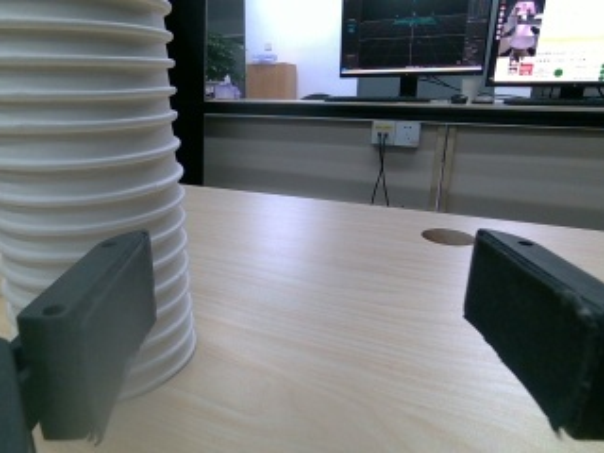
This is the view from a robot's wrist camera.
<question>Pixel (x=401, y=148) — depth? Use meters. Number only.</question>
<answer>1.532</answer>
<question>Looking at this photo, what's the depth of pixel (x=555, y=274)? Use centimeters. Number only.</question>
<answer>7.6</answer>
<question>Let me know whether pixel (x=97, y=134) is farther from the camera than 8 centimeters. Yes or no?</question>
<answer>yes</answer>
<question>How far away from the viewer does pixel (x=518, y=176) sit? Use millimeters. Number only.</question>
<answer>1430</answer>
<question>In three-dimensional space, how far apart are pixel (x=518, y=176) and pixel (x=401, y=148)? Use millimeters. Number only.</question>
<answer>398</answer>
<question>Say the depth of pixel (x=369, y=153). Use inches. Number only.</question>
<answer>62.0</answer>
